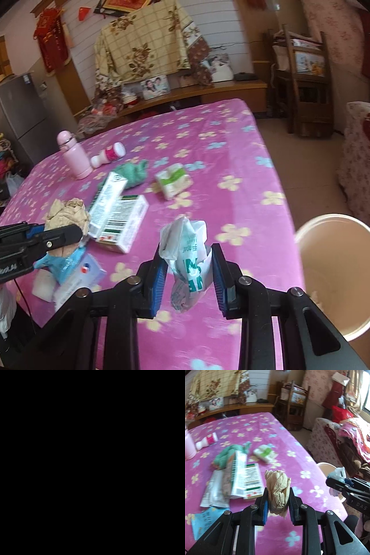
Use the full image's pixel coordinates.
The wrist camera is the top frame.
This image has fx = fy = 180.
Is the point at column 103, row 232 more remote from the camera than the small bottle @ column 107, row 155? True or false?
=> False
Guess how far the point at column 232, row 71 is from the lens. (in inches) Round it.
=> About 53 in.
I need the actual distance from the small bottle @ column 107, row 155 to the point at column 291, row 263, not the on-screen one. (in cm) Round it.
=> Around 52 cm.
